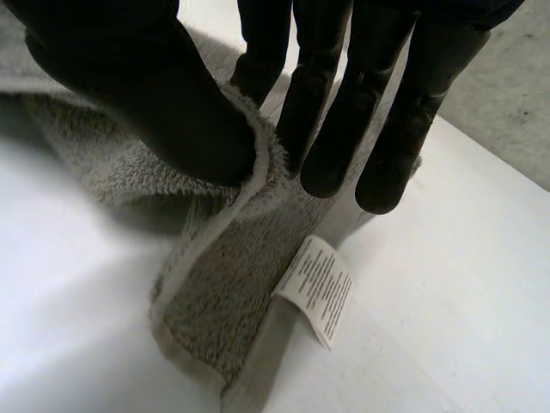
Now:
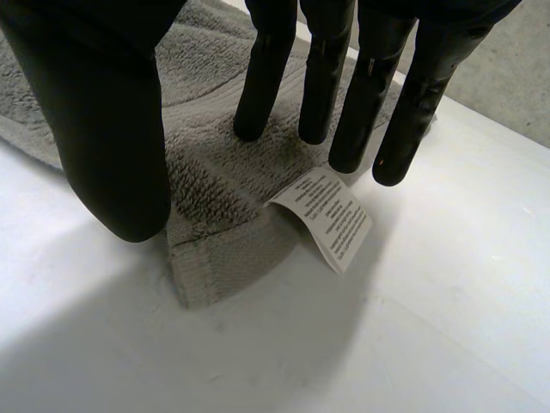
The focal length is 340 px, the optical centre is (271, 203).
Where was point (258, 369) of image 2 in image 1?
out of view
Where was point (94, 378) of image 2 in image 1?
out of view
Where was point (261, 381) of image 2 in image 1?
out of view
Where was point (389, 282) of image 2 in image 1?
[464, 397]
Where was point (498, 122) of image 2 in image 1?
out of view
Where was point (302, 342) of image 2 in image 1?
out of view
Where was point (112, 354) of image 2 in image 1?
out of view
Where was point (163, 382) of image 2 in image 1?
out of view
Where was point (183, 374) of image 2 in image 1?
out of view
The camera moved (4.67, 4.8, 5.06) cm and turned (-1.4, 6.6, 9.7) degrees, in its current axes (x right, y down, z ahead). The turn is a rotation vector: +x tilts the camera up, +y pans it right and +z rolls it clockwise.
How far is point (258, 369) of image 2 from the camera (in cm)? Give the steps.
In image 1: out of view, so can't triangulate
Estimated depth ≈ 8.8 cm
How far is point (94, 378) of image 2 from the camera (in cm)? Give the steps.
In image 1: out of view, so can't triangulate
Estimated depth ≈ 7.5 cm
